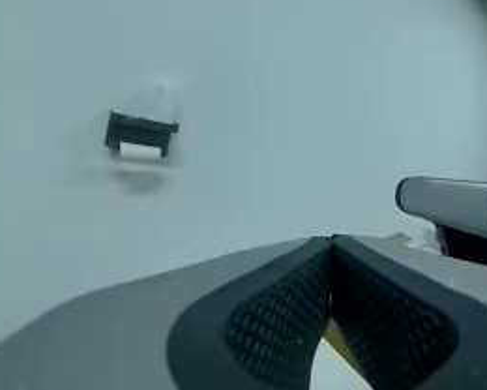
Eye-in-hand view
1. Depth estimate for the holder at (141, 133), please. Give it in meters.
Estimated at 0.810 m.
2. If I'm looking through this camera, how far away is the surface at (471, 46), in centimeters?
Somewhere near 150.2 cm.
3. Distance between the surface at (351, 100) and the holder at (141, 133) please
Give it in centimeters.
Best guess: 83.3 cm.
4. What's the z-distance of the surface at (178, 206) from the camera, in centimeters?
Close to 93.5 cm.
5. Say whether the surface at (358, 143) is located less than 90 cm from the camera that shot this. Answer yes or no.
No.
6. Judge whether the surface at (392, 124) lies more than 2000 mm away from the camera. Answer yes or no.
No.
